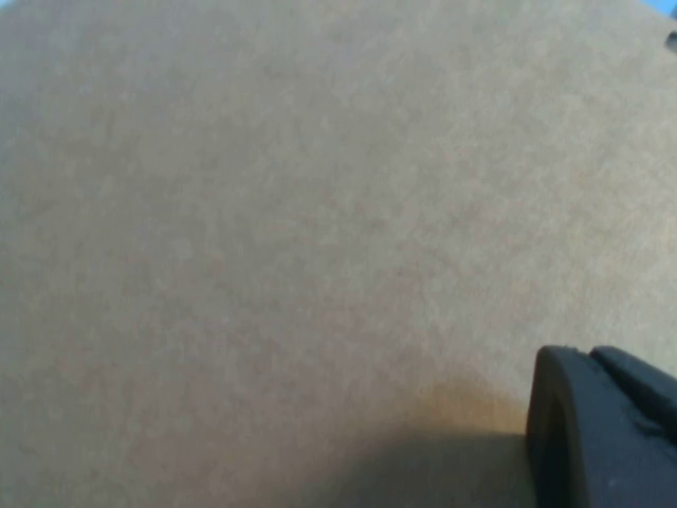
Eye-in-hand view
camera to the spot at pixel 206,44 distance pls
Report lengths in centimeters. 15.6 cm
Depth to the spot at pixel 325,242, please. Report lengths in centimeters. 13.4 cm
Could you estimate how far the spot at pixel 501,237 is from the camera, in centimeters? 13.7 cm
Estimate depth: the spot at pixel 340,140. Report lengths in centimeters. 14.6 cm
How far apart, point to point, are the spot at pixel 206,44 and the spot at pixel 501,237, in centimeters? 8.4 cm
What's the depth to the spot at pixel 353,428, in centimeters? 11.8 cm
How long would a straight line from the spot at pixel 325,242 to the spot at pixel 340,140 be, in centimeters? 2.7 cm
